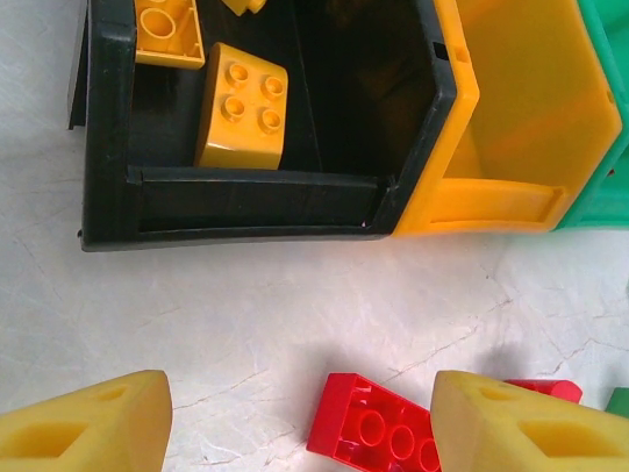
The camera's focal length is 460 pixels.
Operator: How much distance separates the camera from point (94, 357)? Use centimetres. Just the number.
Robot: 15.2
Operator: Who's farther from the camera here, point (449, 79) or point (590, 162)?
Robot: point (590, 162)
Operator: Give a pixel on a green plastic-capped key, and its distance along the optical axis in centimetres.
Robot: Not visible
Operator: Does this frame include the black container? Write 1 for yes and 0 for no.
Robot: 1
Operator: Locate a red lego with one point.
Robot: (386, 438)
